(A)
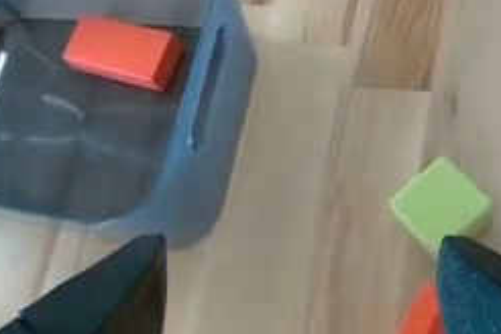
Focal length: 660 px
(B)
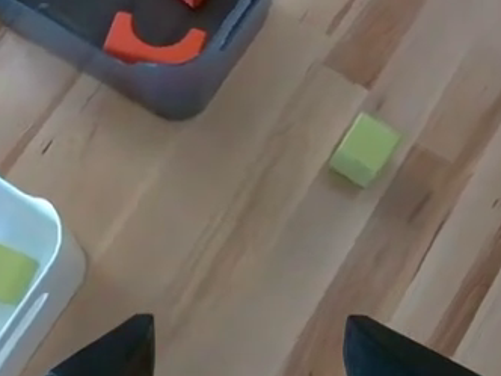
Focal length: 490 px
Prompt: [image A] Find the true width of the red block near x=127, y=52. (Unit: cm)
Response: 3.3

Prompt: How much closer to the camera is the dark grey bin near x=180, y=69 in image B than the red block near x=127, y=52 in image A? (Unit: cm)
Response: 9.2

